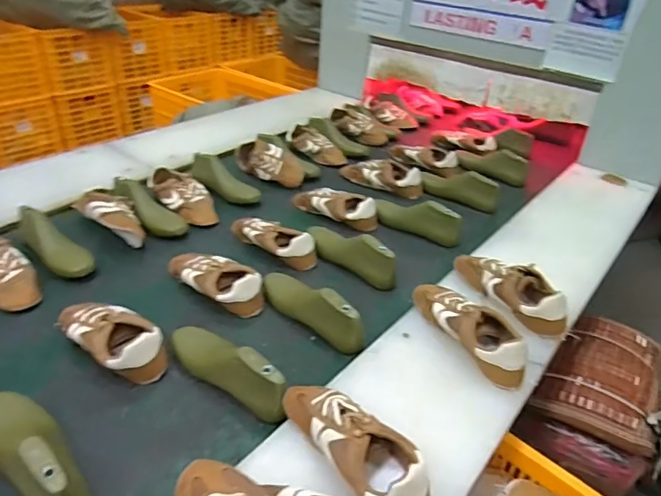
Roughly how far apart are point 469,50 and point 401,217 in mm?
783

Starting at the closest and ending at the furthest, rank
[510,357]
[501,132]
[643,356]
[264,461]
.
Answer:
1. [264,461]
2. [510,357]
3. [643,356]
4. [501,132]

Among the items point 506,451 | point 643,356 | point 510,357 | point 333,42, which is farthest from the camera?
point 333,42

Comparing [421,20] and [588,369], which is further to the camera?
[421,20]

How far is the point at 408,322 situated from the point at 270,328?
255mm

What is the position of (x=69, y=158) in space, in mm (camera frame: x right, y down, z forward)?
(-726, -249, 1391)

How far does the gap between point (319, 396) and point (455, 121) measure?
1.54 metres

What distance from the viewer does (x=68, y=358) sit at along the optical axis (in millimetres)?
825

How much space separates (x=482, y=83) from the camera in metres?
1.67

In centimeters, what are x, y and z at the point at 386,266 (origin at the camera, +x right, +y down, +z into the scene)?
(11.3, 3.8, 100.6)

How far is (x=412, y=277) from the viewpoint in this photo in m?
1.20

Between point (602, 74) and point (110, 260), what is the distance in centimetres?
139.7

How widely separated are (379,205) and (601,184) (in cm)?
68.5

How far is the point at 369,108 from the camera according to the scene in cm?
186.5

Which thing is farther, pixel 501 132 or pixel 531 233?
pixel 501 132

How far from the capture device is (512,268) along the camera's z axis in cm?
92.4

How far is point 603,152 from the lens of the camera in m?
1.56

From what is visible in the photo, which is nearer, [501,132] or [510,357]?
[510,357]

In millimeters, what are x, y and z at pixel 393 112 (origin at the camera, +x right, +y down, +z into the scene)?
(236, -513, 1880)

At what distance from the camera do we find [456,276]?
3.317ft

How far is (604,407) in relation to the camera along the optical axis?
36.84 inches

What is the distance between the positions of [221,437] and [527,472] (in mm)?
491

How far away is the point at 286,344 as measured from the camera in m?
0.90
